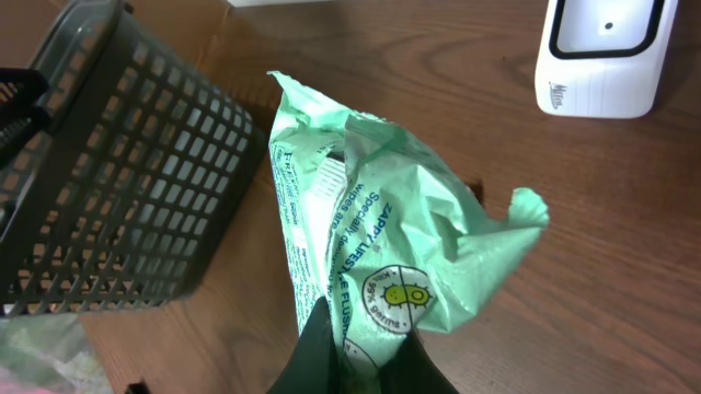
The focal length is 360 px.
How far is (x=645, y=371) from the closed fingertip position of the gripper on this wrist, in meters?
0.29

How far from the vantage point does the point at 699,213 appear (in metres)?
0.27

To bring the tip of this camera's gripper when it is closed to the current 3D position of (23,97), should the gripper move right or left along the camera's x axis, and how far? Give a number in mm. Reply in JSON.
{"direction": "left", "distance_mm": 249}

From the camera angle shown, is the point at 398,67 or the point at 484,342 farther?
the point at 398,67

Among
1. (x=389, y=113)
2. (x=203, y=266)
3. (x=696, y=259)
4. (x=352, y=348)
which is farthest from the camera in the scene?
(x=203, y=266)

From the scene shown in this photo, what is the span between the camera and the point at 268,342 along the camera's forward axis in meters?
0.47

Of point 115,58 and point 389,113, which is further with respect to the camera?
point 389,113

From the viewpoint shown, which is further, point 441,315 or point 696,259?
point 696,259

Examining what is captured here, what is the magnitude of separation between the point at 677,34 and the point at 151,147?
565 millimetres

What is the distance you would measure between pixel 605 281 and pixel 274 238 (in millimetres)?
396

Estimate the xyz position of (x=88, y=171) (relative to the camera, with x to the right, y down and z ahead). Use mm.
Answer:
(-294, -27, 400)

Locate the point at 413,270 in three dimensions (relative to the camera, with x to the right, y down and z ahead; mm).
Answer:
(14, 16, 76)

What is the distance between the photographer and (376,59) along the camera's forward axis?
52.1 centimetres

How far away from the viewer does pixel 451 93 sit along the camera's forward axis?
1.413 ft

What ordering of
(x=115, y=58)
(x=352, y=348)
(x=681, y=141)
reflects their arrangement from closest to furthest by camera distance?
(x=352, y=348), (x=681, y=141), (x=115, y=58)

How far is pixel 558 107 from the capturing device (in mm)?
341

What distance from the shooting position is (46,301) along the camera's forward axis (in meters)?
0.42

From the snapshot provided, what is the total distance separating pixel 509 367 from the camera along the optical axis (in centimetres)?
31.0

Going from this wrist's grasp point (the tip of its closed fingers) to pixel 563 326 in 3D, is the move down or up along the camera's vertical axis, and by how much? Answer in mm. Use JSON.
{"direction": "down", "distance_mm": 76}

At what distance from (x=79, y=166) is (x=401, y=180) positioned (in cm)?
43.7

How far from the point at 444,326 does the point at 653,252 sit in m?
0.30

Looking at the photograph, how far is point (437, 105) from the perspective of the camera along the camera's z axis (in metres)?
0.44

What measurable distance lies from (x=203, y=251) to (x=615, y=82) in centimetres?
55.9

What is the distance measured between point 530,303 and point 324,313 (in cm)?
30.3

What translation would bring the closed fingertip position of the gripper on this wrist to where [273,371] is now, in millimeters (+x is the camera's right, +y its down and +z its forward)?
(-94, 190, 356)

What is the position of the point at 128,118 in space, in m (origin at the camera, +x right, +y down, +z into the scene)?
(-0.255, -0.090, 0.412)

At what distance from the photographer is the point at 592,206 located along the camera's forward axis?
0.31m
